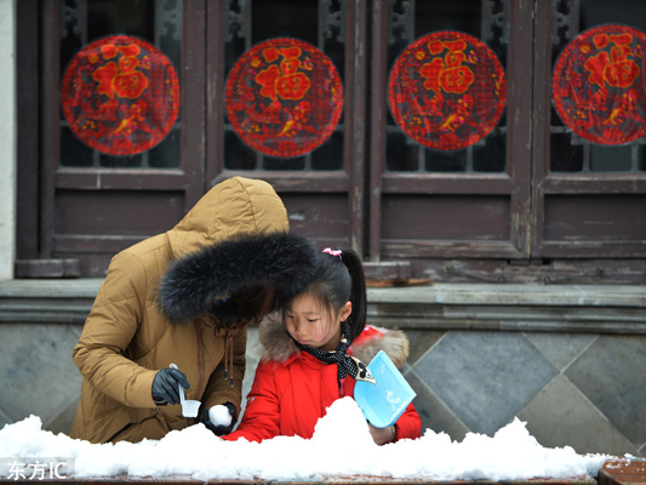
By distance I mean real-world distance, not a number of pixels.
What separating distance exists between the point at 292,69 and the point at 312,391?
4344 mm

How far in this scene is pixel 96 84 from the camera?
8925mm

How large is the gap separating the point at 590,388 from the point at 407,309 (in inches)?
49.4

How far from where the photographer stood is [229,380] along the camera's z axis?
499cm

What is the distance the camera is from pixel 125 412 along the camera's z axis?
467 centimetres

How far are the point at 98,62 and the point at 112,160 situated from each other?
2.25 ft

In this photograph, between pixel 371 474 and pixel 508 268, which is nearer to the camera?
pixel 371 474

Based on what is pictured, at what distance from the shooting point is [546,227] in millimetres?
8872

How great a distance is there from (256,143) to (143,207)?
905 millimetres

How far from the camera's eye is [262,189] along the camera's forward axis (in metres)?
4.47

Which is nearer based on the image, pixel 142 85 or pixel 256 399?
pixel 256 399

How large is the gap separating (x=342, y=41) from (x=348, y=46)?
7 centimetres

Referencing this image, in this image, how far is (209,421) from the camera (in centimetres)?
457

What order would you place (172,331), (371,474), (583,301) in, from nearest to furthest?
(371,474), (172,331), (583,301)

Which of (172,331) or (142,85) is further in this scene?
(142,85)

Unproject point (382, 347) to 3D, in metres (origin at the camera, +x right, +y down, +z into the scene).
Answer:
(0.24, 0.42, 5.12)

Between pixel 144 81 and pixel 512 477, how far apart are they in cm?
583

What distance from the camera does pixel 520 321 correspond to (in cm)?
809

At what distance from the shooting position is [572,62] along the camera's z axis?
878 cm

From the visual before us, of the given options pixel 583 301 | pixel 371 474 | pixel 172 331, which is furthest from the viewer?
pixel 583 301

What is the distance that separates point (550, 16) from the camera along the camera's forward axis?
28.6ft

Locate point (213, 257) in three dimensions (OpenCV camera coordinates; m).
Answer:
(-0.36, 0.05, 4.19)

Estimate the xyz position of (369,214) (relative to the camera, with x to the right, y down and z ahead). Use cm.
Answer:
(32, -20, 888)
